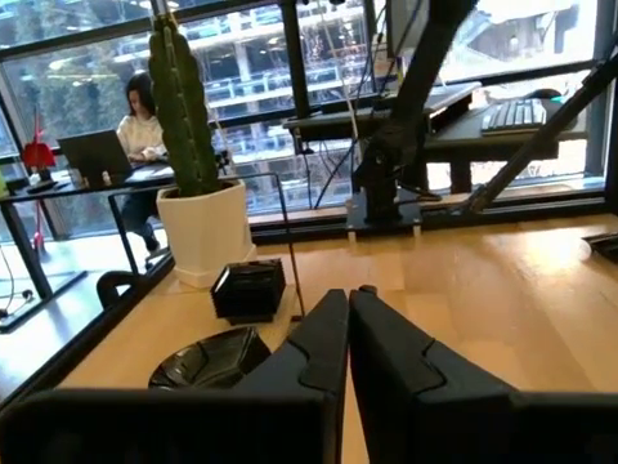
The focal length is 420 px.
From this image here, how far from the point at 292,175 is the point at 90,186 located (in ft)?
5.301

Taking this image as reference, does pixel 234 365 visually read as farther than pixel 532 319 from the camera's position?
No

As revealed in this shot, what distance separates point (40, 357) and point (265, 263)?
2.146 m

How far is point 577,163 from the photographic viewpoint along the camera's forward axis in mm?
925

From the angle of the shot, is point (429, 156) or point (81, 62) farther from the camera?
point (81, 62)

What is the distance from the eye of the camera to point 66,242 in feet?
12.177

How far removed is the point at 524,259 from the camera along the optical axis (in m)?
0.553

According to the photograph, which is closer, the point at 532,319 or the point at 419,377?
the point at 419,377

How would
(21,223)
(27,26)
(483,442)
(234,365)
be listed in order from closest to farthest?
(483,442) → (234,365) → (21,223) → (27,26)

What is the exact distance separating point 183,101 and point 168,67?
4.5 cm

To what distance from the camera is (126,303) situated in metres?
0.591

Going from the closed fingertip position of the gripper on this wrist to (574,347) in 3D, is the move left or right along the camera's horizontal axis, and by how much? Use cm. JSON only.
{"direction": "right", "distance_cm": 23.7}

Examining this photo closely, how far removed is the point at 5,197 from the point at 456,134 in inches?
87.36

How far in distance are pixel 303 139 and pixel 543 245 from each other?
0.820 meters

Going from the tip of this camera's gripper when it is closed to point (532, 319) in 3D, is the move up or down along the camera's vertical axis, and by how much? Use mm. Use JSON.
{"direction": "down", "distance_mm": 71}

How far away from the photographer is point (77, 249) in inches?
137.93

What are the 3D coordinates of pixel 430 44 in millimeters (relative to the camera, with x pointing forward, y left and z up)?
(583, -170, 262)

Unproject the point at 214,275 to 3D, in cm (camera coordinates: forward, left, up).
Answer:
(61.9, 14.1, -6.4)

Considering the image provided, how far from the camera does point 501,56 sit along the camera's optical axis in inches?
115.34

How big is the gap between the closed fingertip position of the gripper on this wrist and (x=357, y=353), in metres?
0.023

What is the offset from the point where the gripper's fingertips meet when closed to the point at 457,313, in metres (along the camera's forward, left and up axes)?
(0.352, -0.155, -0.071)

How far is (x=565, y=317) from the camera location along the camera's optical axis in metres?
0.426

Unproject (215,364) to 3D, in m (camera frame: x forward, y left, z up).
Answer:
(0.336, 0.076, -0.107)

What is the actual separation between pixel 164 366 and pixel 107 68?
3407 mm

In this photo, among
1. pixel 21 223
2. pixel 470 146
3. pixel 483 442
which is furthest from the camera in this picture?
pixel 21 223

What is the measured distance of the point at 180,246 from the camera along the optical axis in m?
0.613

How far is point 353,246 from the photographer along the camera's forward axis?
68.1 centimetres
